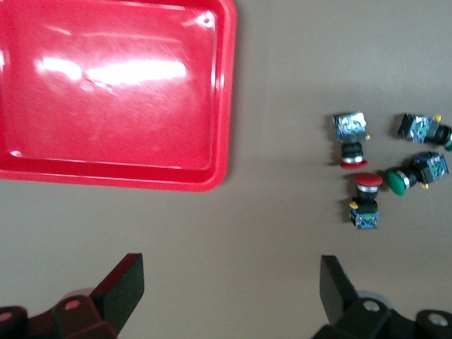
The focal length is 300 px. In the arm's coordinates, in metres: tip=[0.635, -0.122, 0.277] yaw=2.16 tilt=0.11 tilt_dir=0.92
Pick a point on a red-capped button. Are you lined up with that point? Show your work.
Red-capped button: at (366, 179)
Going straight down, the gripper lands at: (236, 163)
Offset right in the image ≈ 0.186 m
Offset up in the image ≈ -0.023 m
Image right, in the arm's axes = (cos(yaw), sin(yaw)) = (cos(2.16), sin(2.16)) = (-0.556, 0.831)
Image up, in the arm's axes = (-sin(yaw), cos(yaw)) = (-0.831, -0.556)
Move = offset right × image right + offset up × image up = 0.186 × (-0.556, 0.831) + (-0.023) × (-0.831, -0.556) = (-0.084, 0.167) m
Goal = tip + move = (0.635, -0.122) + (-0.084, 0.167) = (0.551, 0.045) m
Length of the move = √((-0.084)² + 0.167²) = 0.187 m
Lined up (within 0.02 m)? 0.187 ≥ 0.02, so no
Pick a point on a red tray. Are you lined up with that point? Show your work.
Red tray: at (116, 61)
Going straight down, the gripper lands at: (236, 163)
Offset right in the image ≈ -0.156 m
Offset up in the image ≈ 0.146 m
Image right, in the arm's axes = (cos(yaw), sin(yaw)) = (cos(2.16), sin(2.16)) = (-0.556, 0.831)
Image up, in the arm's axes = (-sin(yaw), cos(yaw)) = (-0.831, -0.556)
Move = offset right × image right + offset up × image up = -0.156 × (-0.556, 0.831) + 0.146 × (-0.831, -0.556) = (-0.035, -0.211) m
Goal = tip + move = (0.635, -0.122) + (-0.035, -0.211) = (0.600, -0.333) m
Length of the move = √((-0.035)² + (-0.211)²) = 0.214 m
Lined up (within 0.02 m)? 0.214 ≥ 0.02, so no
